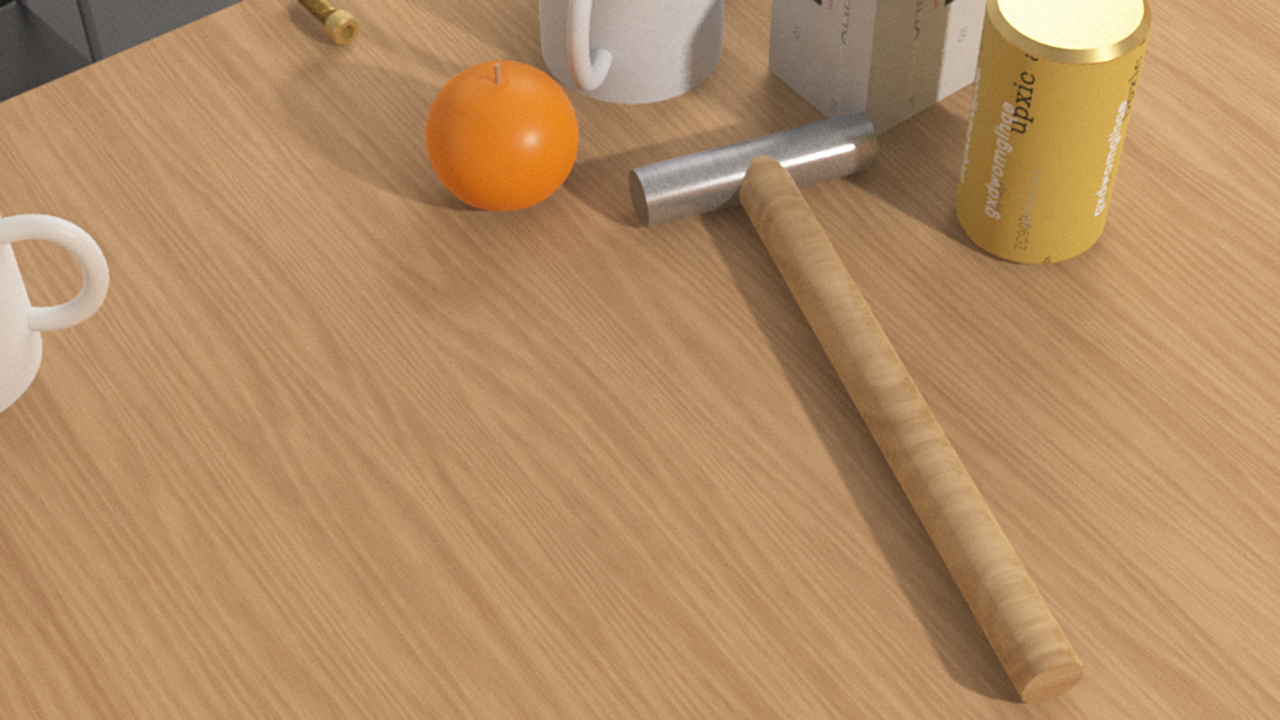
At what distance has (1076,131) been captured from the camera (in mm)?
841

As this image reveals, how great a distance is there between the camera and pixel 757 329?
0.880m

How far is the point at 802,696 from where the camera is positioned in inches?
29.92

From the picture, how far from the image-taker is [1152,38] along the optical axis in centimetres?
100.5

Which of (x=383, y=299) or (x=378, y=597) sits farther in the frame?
(x=383, y=299)

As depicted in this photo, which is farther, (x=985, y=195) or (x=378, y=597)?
(x=985, y=195)

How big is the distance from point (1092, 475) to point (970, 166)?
0.485 ft

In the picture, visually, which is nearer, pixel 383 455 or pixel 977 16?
pixel 383 455

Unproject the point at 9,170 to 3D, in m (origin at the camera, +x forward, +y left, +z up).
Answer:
(0.947, 0.289, 0.087)

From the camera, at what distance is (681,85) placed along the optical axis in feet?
3.199

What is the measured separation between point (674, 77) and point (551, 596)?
0.953ft

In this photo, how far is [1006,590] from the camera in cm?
76.0

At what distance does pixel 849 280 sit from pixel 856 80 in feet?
0.375

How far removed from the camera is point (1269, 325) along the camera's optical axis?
0.880m

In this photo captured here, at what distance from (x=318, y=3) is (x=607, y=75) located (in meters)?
0.153

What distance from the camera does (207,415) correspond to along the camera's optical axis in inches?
33.46

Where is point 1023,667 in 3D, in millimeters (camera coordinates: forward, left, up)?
(744, -138, -111)
